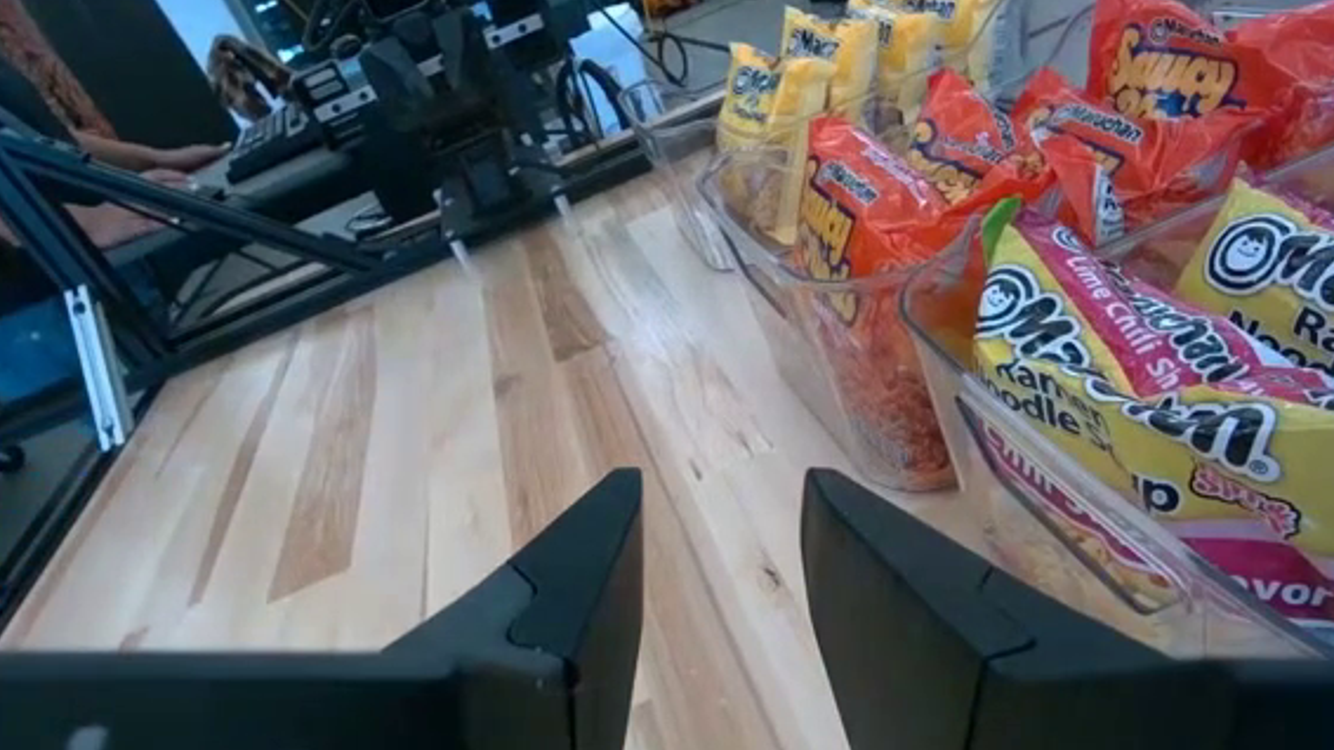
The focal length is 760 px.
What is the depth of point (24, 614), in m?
0.43
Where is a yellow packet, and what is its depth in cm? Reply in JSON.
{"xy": [776, 86], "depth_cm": 51.4}
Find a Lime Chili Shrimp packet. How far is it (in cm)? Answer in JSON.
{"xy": [1243, 446], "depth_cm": 14.2}
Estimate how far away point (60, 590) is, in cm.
44.2
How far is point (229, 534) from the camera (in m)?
0.44
